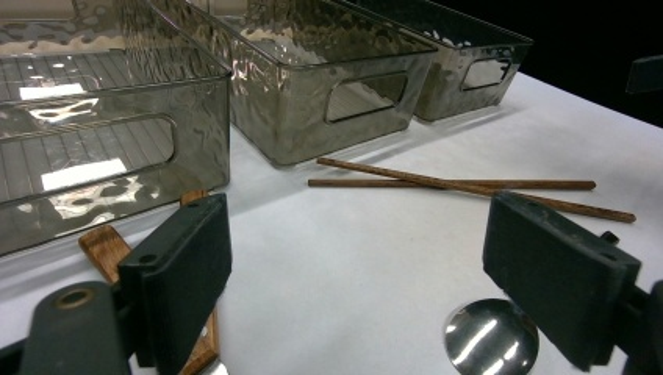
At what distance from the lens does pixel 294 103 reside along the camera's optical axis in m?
0.216

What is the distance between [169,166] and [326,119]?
0.354 ft

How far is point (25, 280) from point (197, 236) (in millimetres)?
140

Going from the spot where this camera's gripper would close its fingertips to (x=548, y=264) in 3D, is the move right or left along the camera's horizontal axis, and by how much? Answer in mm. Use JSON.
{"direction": "right", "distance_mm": 39}

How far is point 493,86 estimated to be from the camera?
1.232ft

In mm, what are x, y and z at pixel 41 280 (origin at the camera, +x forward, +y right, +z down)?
(155, -133, 43)

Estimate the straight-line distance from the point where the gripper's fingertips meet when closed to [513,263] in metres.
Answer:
0.048

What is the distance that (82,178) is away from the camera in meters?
0.202

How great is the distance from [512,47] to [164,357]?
0.402 m

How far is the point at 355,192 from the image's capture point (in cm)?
24.1

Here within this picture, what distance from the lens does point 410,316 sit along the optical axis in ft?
0.562

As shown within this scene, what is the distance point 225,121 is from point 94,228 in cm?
9.0

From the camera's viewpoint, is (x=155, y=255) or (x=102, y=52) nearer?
(x=155, y=255)

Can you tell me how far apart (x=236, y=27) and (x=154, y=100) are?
0.318 metres

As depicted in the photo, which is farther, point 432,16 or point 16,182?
point 432,16

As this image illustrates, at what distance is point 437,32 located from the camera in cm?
46.2

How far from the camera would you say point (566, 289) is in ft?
0.230

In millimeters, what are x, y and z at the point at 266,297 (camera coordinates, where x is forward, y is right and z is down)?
(167, -32, 54)

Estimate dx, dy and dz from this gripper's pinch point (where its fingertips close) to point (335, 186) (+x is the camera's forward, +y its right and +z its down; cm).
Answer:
(13.0, -0.7, -0.8)

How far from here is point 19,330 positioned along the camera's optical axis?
132 millimetres

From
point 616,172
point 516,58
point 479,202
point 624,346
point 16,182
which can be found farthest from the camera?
point 516,58

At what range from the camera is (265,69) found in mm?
213

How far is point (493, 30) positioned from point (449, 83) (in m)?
0.146

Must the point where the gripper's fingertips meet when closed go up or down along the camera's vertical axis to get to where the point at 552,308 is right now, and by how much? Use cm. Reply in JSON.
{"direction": "down", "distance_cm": 1.9}

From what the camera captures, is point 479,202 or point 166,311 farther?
point 479,202

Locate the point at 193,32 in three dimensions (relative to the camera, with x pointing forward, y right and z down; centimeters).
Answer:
(28.0, -11.5, -13.0)

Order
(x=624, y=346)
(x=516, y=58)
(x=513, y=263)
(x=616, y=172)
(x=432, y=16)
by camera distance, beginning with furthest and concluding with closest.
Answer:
(x=432, y=16), (x=516, y=58), (x=616, y=172), (x=513, y=263), (x=624, y=346)
